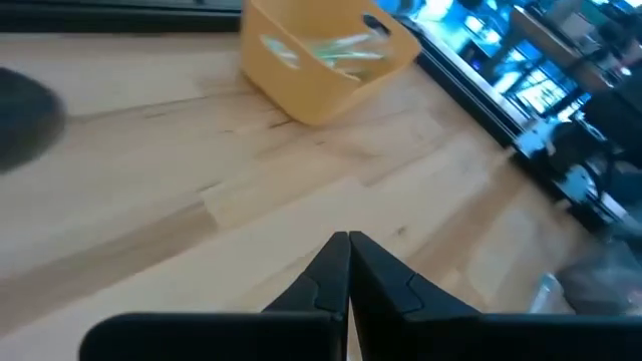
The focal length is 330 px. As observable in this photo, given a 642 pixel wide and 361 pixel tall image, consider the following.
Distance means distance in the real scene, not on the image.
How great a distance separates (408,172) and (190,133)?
23.4 cm

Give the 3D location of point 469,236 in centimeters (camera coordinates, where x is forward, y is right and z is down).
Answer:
(35.0, 15.9, 5.7)

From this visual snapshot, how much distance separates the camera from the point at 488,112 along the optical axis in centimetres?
54.1

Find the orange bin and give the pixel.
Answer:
(326, 60)

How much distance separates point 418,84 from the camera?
0.529 metres

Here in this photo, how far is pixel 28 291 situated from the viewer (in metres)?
0.165

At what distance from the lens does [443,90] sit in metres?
0.556

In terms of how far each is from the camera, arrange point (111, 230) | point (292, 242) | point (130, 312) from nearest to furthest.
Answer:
1. point (130, 312)
2. point (111, 230)
3. point (292, 242)

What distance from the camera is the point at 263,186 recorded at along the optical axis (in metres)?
0.271

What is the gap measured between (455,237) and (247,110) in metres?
0.249

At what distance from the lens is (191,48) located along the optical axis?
0.335m

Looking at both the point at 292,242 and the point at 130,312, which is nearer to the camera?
the point at 130,312

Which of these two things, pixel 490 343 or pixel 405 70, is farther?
pixel 405 70

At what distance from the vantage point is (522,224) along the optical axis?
410mm

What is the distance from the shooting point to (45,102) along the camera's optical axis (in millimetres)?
227

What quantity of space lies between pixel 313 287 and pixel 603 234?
54.6cm

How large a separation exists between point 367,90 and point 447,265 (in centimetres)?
20.6

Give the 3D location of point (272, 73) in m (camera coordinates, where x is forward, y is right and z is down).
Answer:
(0.314, -0.049, -0.106)
